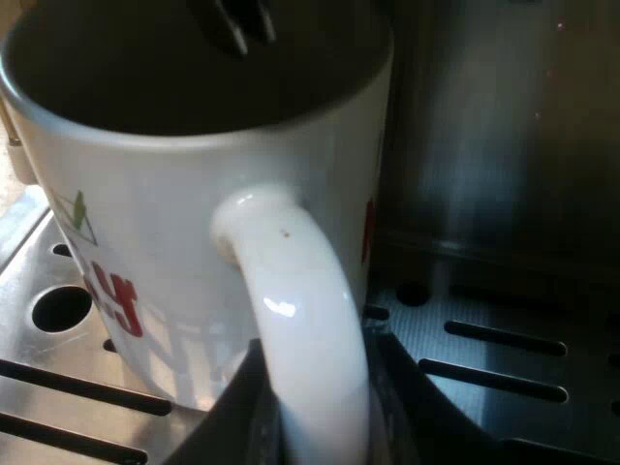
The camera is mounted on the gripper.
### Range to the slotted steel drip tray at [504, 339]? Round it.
0.19 metres

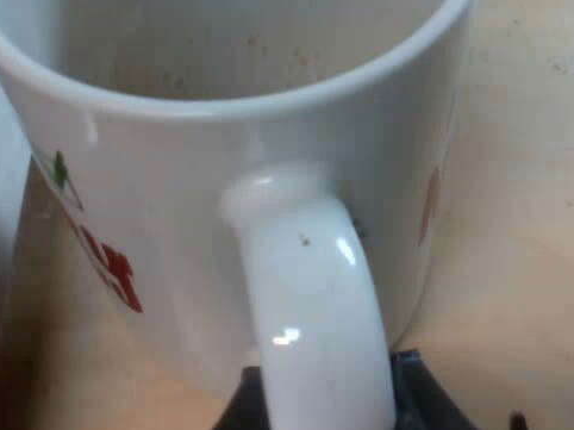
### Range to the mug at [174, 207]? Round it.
0.11 metres

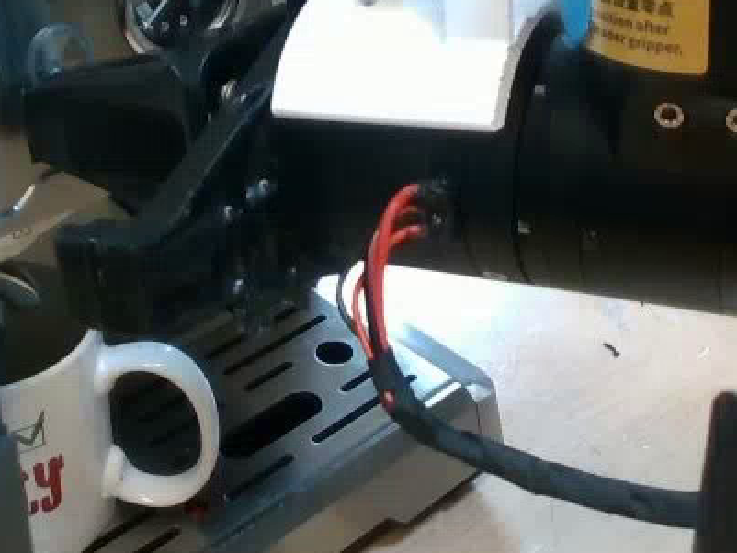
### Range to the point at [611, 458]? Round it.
0.57 metres

